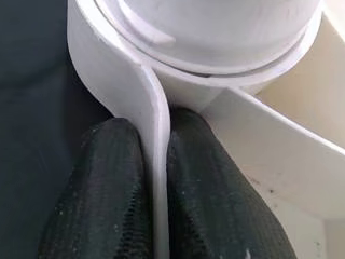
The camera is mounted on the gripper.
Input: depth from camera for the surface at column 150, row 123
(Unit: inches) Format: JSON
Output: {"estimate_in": 3.2}
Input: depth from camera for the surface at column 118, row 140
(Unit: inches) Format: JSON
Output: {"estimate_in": 2.9}
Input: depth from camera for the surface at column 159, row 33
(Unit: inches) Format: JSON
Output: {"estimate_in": 3.4}
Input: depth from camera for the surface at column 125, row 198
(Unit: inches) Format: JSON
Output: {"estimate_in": 2.5}
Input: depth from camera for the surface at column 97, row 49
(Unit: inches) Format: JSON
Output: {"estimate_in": 3.6}
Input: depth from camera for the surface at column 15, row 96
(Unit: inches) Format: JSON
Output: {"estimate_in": 5.2}
